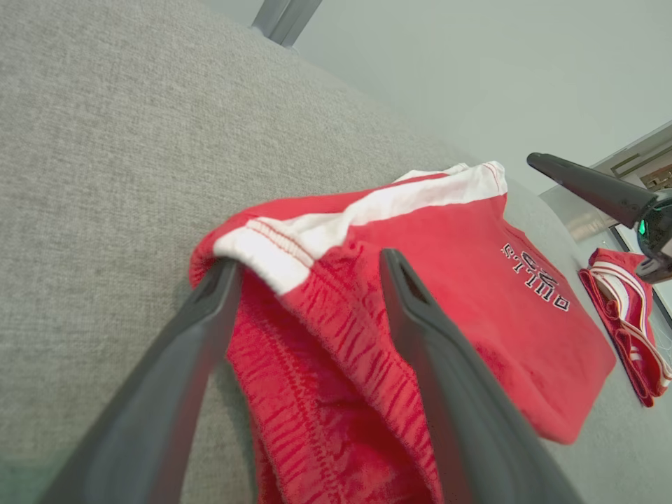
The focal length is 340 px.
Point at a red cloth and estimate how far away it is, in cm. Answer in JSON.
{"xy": [619, 292], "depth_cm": 41.0}
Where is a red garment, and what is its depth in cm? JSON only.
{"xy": [327, 380], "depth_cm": 11.4}
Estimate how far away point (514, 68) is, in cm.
65.9
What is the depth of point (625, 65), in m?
0.682
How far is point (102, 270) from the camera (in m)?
0.104
